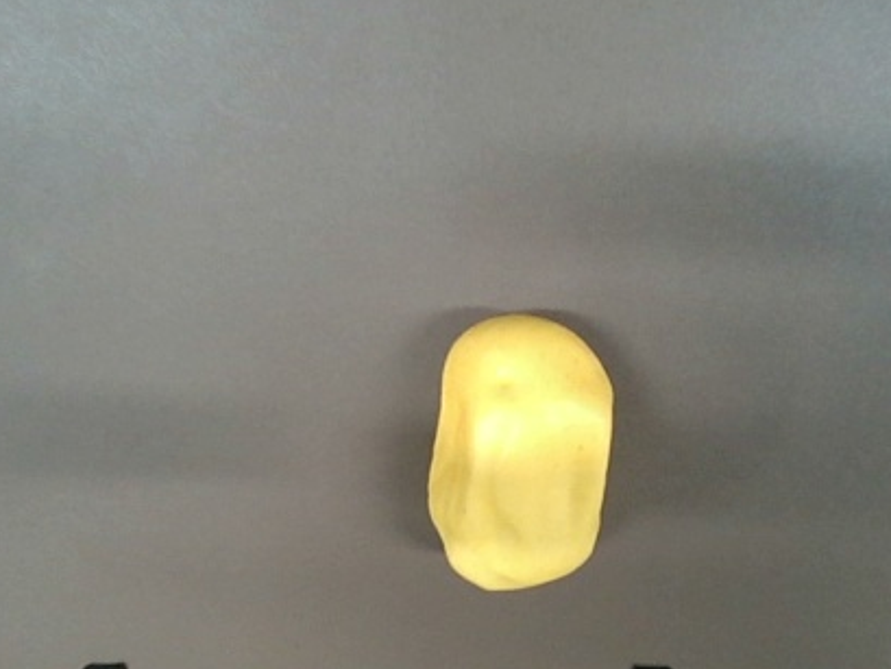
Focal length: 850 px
1. What's the grasp width for the potato at <521, 452>? Answer in metres. A rough figure will do.
0.05 metres
2. how long the potato at <521, 452> is? Answer in metres. A rough figure will do.
0.09 metres
3. camera to the potato at <521, 452> distance pls
Answer in metres. A rough figure will do.
0.25 metres
